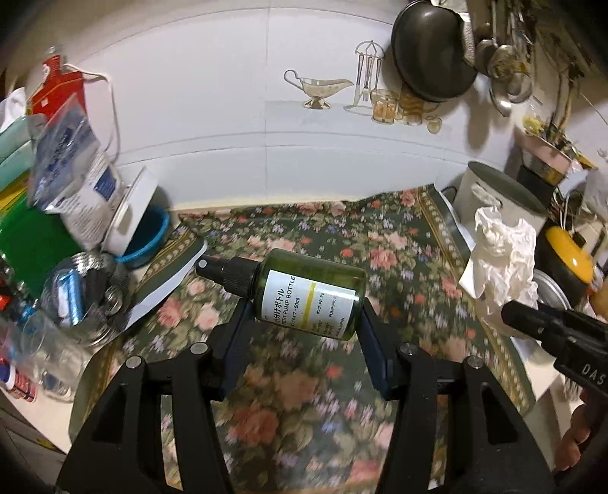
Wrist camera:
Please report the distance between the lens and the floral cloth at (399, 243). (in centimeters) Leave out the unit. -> 48.2
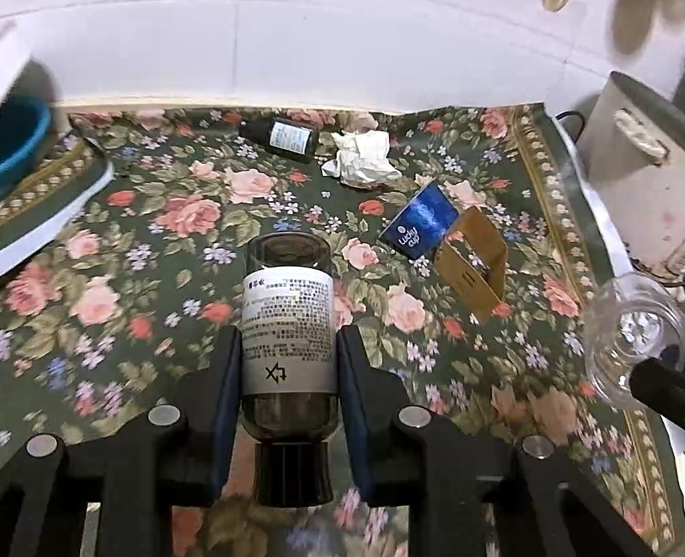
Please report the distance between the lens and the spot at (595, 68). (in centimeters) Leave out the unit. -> 45.2
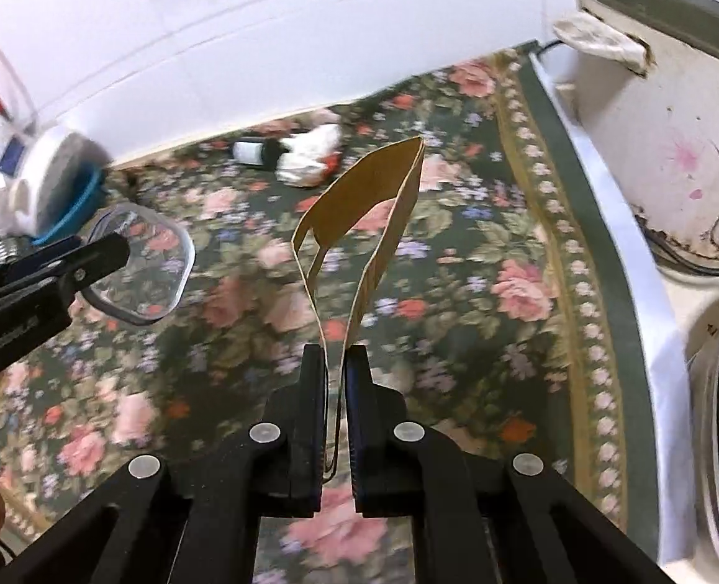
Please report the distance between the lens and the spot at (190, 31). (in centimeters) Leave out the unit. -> 34.0
